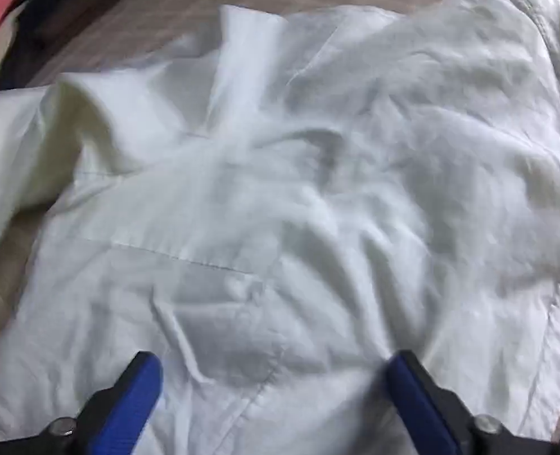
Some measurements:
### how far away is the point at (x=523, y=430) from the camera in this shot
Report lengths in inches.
3.5 in

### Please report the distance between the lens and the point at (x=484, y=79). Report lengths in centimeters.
15.3 cm

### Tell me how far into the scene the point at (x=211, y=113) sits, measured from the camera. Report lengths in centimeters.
15.7 cm

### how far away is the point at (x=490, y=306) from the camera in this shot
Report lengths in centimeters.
11.4 cm

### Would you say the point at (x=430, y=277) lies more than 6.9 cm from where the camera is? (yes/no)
Yes

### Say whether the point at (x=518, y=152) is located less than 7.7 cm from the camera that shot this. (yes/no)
No

